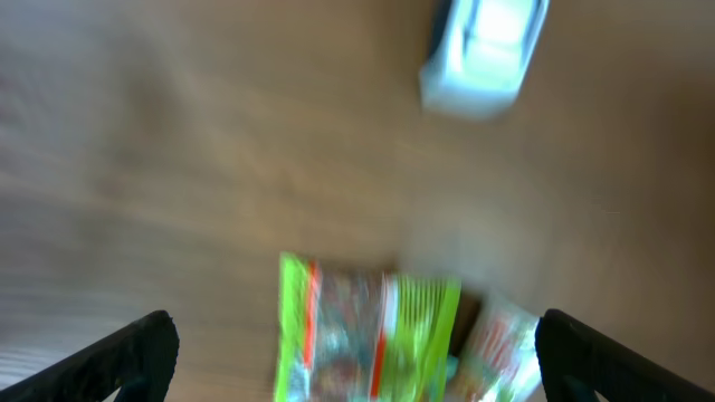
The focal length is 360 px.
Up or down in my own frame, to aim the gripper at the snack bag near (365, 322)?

down

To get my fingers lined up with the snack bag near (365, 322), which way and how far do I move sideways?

0.7cm to the right

